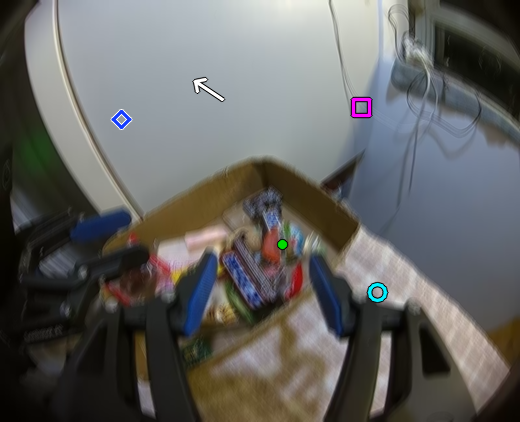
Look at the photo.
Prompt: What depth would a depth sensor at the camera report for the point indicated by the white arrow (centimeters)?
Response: Approx. 18.7 centimetres.

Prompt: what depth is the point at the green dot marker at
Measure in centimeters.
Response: Approx. 20.1 centimetres.

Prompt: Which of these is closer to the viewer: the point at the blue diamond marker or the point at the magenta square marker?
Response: The point at the blue diamond marker.

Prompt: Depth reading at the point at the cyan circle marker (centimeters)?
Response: Approx. 18.0 centimetres.

